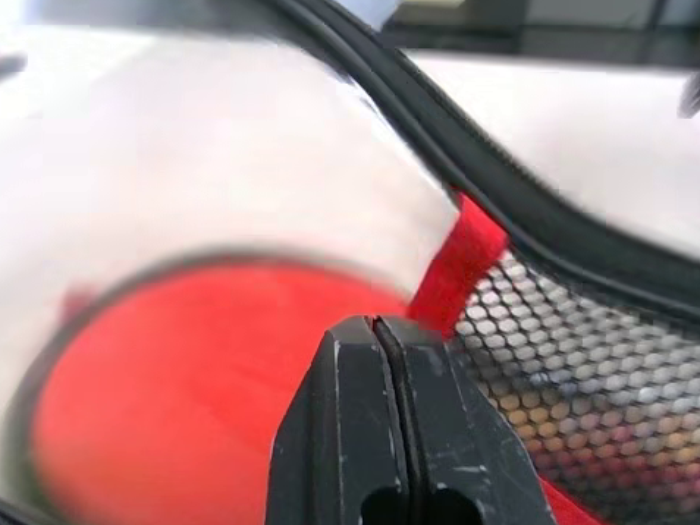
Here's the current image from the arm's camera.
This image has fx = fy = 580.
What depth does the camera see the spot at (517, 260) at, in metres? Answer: 0.101 m
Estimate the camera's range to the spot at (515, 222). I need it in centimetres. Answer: 9.9 cm
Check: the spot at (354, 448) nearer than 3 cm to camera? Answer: no
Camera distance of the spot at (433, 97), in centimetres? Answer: 10.0 cm
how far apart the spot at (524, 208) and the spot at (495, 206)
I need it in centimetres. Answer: 0.5 cm
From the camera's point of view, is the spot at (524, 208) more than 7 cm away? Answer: yes
